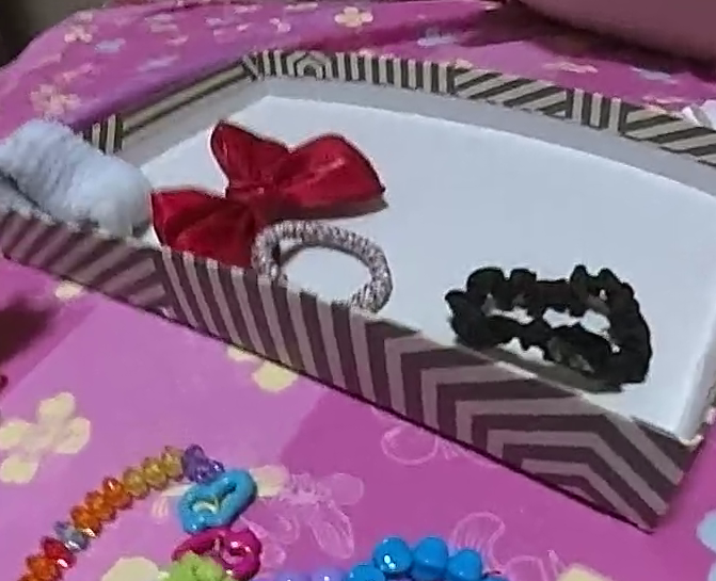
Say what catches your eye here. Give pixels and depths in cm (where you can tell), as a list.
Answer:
- pale blue scrunchie [64, 182]: 28.7 cm
- red bow [272, 182]: 29.6 cm
- striped box [423, 387]: 17.9 cm
- silver scrunchie [327, 257]: 27.0 cm
- black scrunchie [550, 321]

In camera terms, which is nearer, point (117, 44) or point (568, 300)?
point (568, 300)

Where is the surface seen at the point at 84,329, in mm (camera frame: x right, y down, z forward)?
(-110, 12, 251)

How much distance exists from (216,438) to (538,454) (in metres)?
0.098

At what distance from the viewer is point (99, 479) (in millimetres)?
184

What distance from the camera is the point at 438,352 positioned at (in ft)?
0.550

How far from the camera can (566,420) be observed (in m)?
0.153

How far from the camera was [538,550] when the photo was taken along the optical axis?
15.6cm

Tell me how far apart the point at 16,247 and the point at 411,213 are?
19.0 cm

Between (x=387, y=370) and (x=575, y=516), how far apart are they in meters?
0.066

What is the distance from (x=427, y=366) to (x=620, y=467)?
5.7 centimetres

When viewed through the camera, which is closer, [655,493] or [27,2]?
[655,493]

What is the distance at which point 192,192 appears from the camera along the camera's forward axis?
271 millimetres

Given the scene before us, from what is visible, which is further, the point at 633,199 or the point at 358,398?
the point at 633,199

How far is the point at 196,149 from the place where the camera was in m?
0.389

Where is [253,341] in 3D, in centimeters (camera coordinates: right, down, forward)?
(-3.5, 1.7, 21.9)

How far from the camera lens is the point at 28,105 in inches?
23.03

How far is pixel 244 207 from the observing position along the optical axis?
27.6 cm
